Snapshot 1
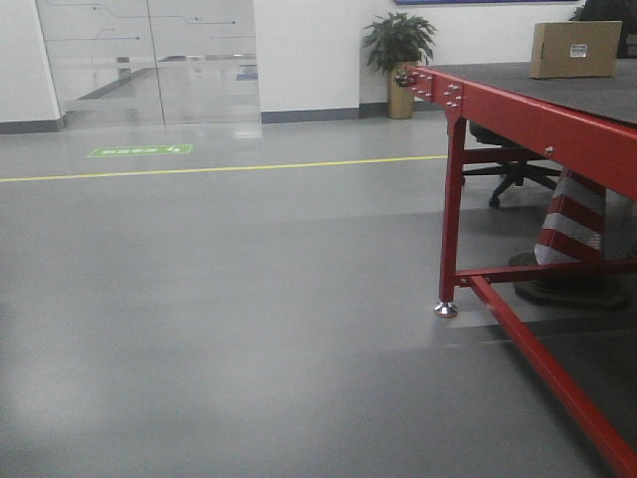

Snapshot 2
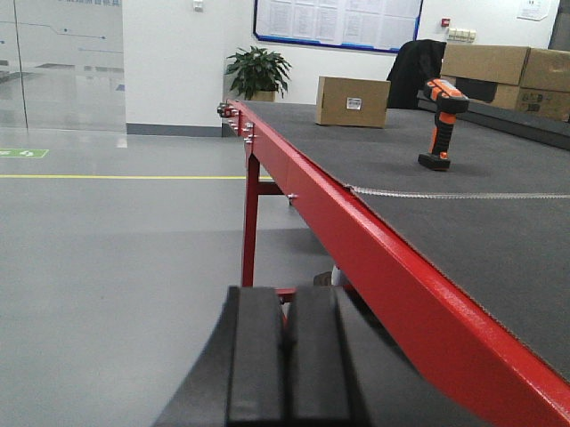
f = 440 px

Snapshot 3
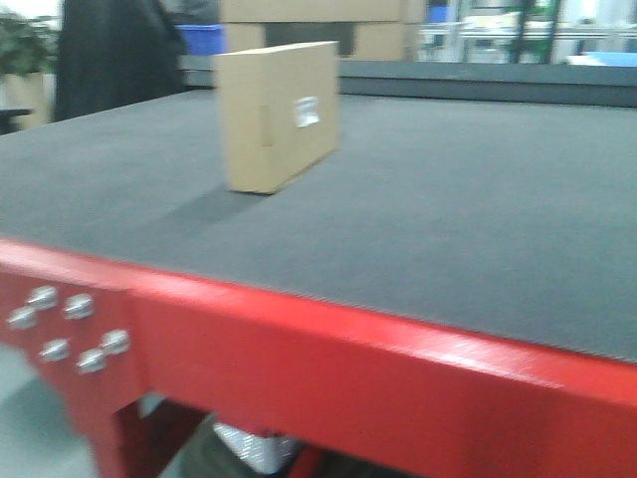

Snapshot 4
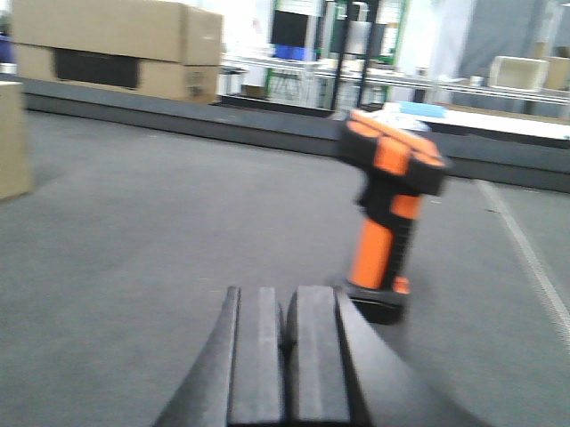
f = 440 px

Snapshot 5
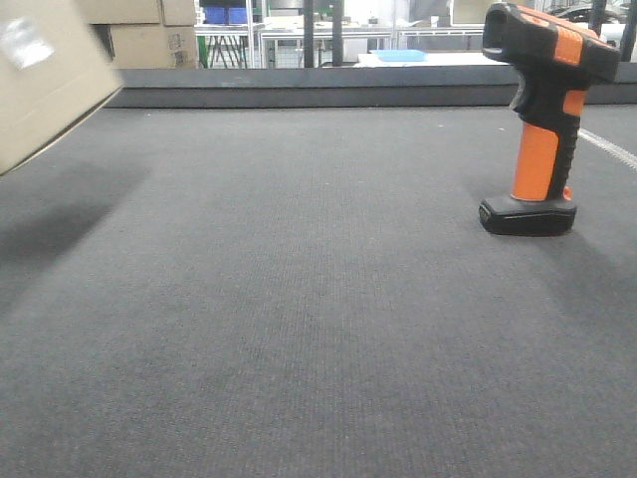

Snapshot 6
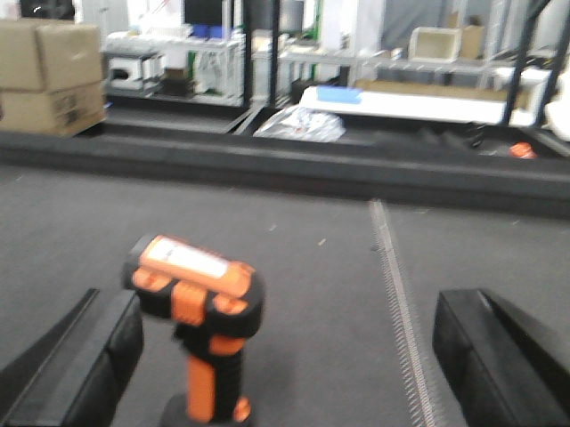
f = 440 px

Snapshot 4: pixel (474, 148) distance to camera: 917 millimetres
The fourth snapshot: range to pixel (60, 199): 639 millimetres
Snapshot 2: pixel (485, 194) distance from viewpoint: 852 millimetres
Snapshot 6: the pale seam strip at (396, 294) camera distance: 620 millimetres
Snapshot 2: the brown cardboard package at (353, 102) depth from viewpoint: 1082 millimetres
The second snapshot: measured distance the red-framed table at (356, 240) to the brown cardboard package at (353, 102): 550 millimetres
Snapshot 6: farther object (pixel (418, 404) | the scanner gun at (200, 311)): pixel (418, 404)
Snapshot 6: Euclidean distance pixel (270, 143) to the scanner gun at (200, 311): 894 millimetres
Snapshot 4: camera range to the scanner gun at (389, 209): 369 millimetres
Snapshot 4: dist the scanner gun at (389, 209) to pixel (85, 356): 266 millimetres
